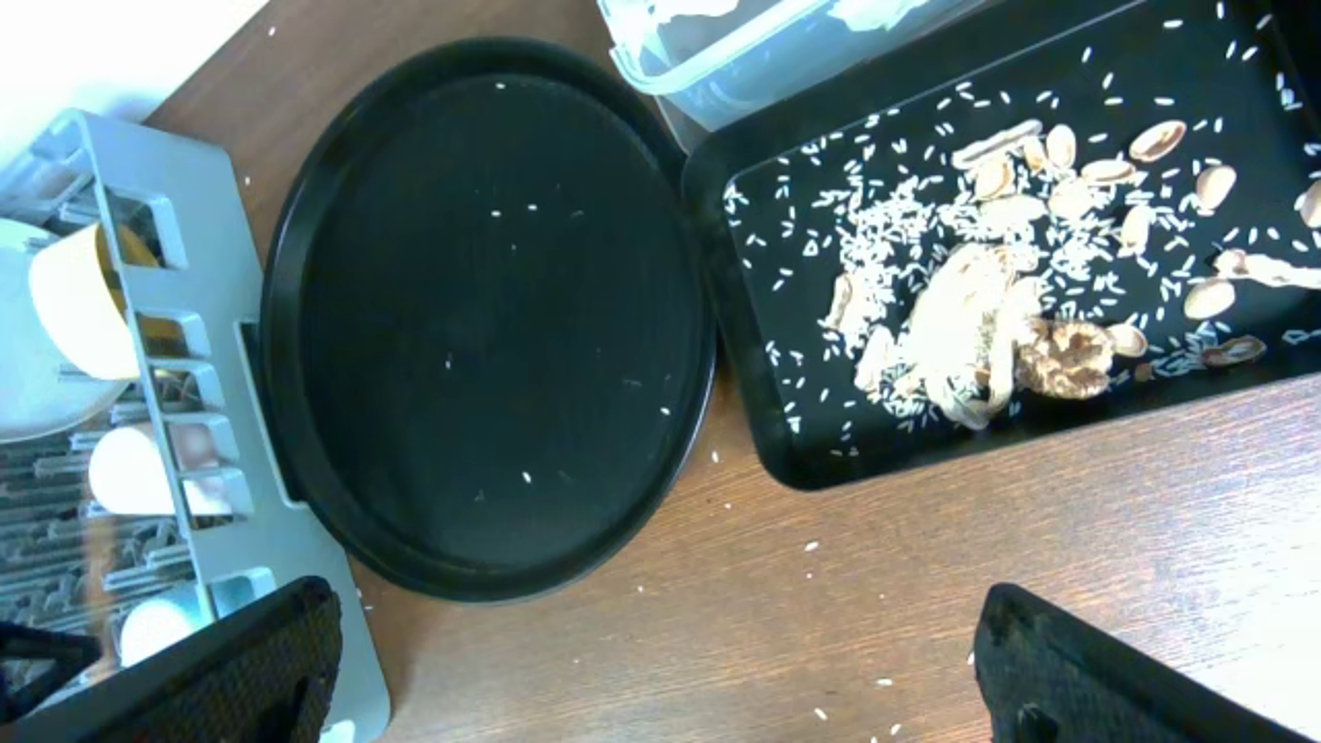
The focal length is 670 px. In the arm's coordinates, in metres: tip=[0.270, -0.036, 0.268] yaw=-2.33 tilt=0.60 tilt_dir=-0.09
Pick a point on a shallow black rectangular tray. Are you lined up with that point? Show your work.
Shallow black rectangular tray: at (1012, 50)
Going straight down, the gripper lands at: (864, 456)
Offset right in the image ≈ 0.070 m
Offset up in the image ≈ 0.198 m
Image right, in the arm's axes = (cos(yaw), sin(yaw)) = (cos(-2.33), sin(-2.33)) = (-0.688, -0.725)
Image up, in the arm's axes = (-sin(yaw), cos(yaw)) = (0.725, -0.688)
Move = offset right * image right + offset up * image up = 0.070 * (-0.688, -0.725) + 0.198 * (0.725, -0.688) = (0.095, -0.187) m
Target = tip + move = (0.270, -0.036) + (0.095, -0.187) = (0.365, -0.223) m
Distance to move = sqrt(0.095^2 + (-0.187)^2) = 0.210 m
Lined up (within 0.02 m)? 0.210 >= 0.02, so no
